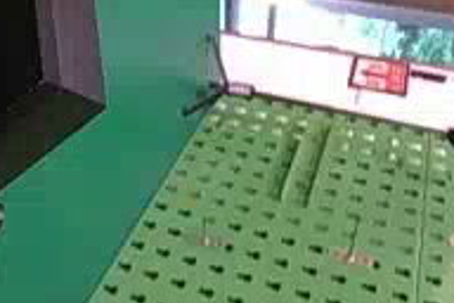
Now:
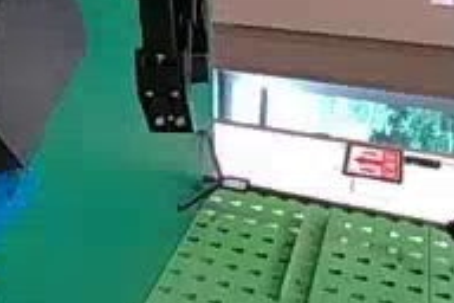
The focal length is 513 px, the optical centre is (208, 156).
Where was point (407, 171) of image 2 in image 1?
[412, 85]
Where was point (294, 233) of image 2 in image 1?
[297, 139]
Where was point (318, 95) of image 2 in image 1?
[327, 12]
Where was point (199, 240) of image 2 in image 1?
[204, 144]
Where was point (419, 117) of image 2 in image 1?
[431, 40]
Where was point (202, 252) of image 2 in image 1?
[206, 154]
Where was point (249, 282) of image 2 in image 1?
[252, 183]
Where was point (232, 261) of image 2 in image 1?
[236, 164]
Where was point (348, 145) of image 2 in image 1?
[355, 58]
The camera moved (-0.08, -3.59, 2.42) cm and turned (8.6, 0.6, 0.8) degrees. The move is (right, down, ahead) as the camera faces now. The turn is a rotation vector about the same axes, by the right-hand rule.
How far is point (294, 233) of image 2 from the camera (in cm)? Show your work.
Same point in image 1: (297, 139)
Lens distortion: small
Corrected for the turn = (297, 139) rotated by (-8.6, -0.6, -0.8) degrees = (292, 215)
Shift in y = 215 - 233 = -18 px
Pixels from centre = 215 - 156 = 59 px
Depth = (focal length * move down - pixels from centre * move ahead) / shift = (513 * (-3.59) - 59 * 2.42) / (-18) = (-1841.67 - 142.78) / (-18) = -1984.45 / (-18) = 110.2 cm
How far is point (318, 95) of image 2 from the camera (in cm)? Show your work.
Same point in image 1: (327, 12)
Lens distortion: small
Corrected for the turn = (327, 12) rotated by (-8.6, -0.6, -0.8) degrees = (316, 91)
Shift in y = 91 - 95 = -4 px, too small to triangulate
Depth by eye: about 279.7 cm
